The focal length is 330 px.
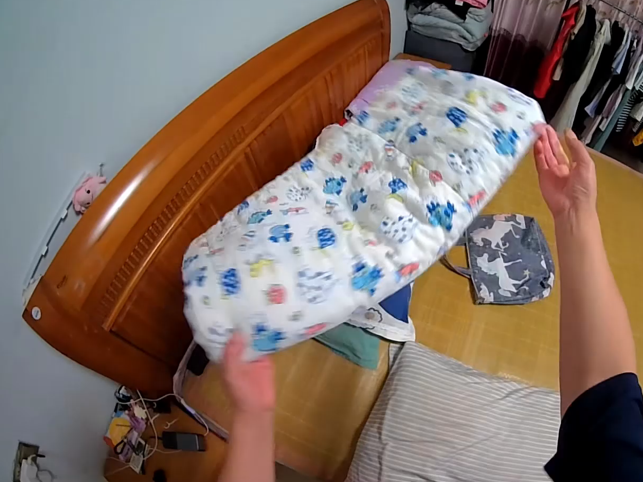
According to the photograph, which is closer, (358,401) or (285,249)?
(285,249)

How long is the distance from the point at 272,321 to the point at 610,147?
7.995 ft

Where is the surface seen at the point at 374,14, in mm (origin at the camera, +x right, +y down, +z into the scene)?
(182, -1021, 1198)

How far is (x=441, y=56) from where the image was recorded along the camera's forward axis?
183.1 cm

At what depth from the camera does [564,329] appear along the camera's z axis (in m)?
0.275

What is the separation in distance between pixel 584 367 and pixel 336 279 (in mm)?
290

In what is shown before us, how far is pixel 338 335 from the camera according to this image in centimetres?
83.9

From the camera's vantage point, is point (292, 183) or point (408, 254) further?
point (292, 183)

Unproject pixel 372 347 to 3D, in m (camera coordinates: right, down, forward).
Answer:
(0.128, 0.284, 0.826)

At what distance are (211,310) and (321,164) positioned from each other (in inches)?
11.97

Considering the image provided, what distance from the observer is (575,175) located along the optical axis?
11.81 inches

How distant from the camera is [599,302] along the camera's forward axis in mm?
244

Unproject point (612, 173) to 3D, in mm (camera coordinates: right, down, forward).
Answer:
(1285, -311, 1008)

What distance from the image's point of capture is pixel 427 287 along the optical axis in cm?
91.2

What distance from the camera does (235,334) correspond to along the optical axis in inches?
13.80

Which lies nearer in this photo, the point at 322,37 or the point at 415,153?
the point at 415,153

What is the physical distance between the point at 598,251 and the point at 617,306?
0.238 ft

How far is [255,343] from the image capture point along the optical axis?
14.01 inches

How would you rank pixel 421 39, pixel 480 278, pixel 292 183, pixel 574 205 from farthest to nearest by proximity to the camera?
pixel 421 39 → pixel 480 278 → pixel 292 183 → pixel 574 205

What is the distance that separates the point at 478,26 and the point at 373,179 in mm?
1878

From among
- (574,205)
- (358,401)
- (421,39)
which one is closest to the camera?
(574,205)

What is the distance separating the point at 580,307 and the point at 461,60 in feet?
7.021

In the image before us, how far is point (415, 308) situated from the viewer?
0.886 m
